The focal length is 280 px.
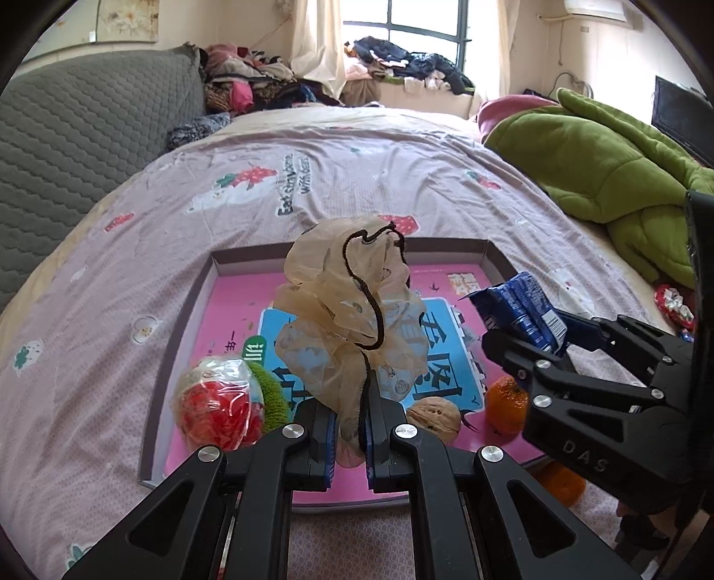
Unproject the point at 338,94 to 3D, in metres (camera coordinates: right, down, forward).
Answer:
(-0.116, -1.680, 1.712)

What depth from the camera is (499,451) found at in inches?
2.48

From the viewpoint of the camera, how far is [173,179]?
0.47 meters

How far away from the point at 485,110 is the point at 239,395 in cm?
89.8

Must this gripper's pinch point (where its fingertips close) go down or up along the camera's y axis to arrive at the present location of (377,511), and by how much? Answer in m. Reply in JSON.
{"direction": "down", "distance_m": 0.084}

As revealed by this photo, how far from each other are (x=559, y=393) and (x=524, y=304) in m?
0.06

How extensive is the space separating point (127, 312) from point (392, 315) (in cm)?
27.8

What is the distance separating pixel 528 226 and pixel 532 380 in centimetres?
35.0

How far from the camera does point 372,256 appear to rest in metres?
0.12

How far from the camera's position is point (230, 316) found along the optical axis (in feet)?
0.75

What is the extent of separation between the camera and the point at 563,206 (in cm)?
42.3

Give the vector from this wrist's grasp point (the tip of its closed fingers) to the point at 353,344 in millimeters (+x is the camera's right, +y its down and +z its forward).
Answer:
(0, -20, -28)

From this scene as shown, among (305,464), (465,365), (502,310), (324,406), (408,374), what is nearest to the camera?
(305,464)

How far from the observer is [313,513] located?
0.408 feet

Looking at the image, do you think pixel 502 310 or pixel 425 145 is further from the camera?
pixel 425 145

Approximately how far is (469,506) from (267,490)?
2.12 inches

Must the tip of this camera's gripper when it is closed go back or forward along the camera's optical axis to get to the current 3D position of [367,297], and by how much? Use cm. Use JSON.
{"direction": "back", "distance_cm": 2.3}

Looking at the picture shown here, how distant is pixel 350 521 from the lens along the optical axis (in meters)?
0.12

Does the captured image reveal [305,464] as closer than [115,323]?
Yes

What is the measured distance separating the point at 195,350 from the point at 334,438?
0.574 ft

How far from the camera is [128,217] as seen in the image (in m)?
0.36

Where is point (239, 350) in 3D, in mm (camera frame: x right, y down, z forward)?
(-90, 35, 206)

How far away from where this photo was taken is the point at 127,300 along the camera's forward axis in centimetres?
23.3

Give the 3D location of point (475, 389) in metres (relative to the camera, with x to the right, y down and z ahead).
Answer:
(0.090, 0.061, 0.182)

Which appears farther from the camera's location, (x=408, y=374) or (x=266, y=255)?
(x=266, y=255)

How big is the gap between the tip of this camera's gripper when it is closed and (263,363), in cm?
9.6

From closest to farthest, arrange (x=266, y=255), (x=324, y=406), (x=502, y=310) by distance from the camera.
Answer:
(x=324, y=406) < (x=502, y=310) < (x=266, y=255)
